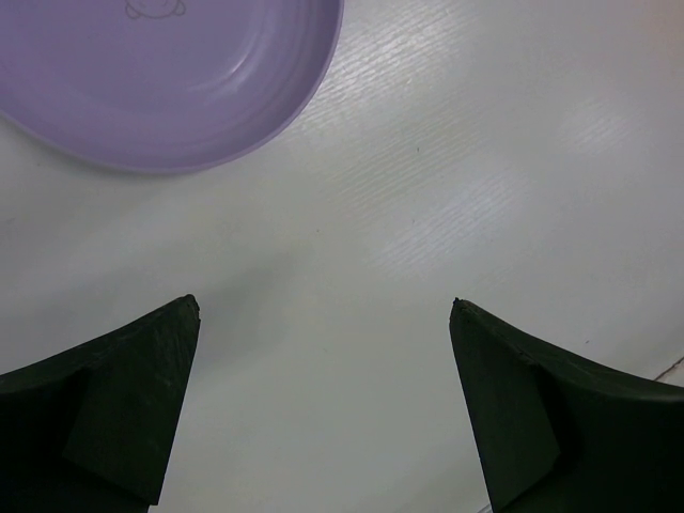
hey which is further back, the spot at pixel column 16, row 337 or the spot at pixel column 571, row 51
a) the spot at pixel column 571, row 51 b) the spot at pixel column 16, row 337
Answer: a) the spot at pixel column 571, row 51
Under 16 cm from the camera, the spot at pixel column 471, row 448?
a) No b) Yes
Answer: a) No
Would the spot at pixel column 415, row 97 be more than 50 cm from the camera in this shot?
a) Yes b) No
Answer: b) No
